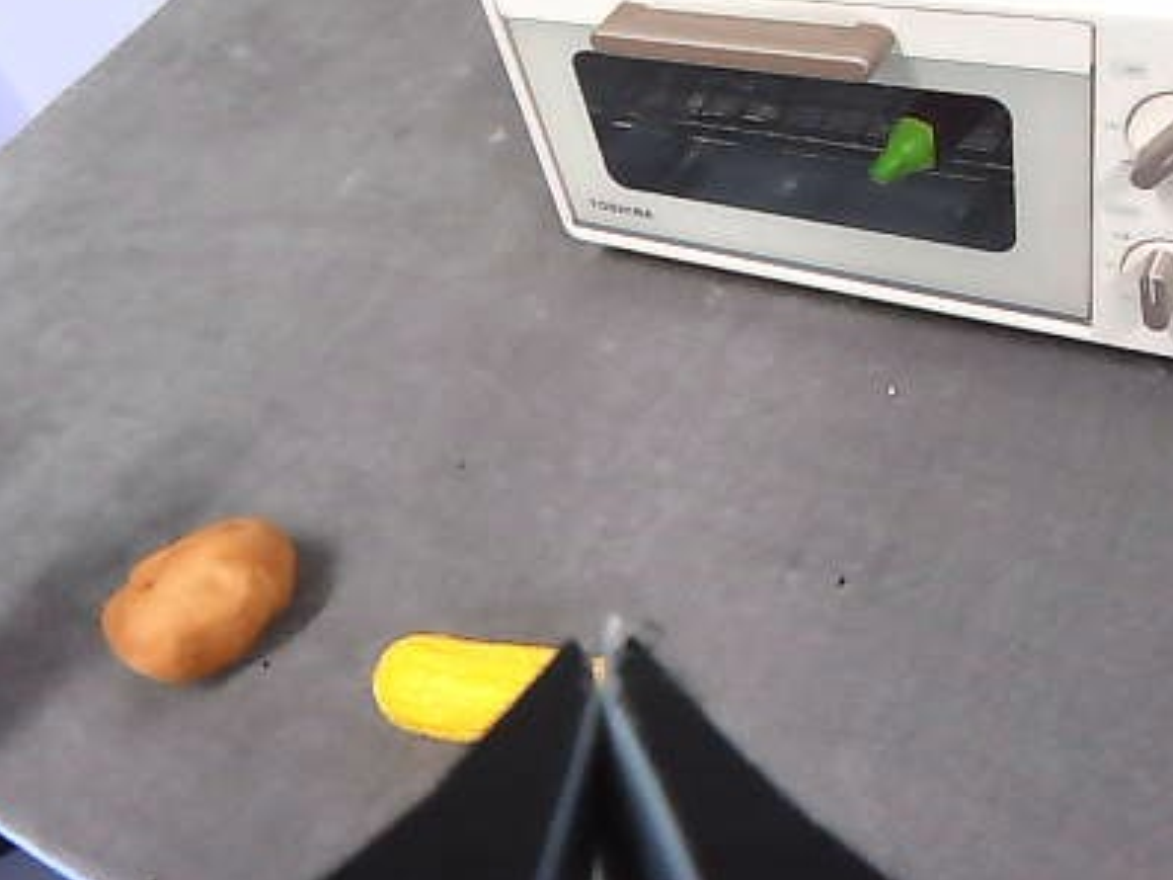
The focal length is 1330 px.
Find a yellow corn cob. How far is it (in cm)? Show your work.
Position in the image: (442, 685)
Edges: (456, 738), (467, 638)
Span in pixels = √((467 − 456)² + (738 − 638)²) = 101 px
Real span ≈ 4.3 cm
Distance = focal length × real span / span in pixels = 1330 × 4.3 / 101 = 56.6 cm
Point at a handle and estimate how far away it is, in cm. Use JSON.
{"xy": [750, 45], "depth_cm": 55.9}
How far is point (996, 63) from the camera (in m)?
0.535
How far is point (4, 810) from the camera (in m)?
0.628
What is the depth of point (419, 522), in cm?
68.5
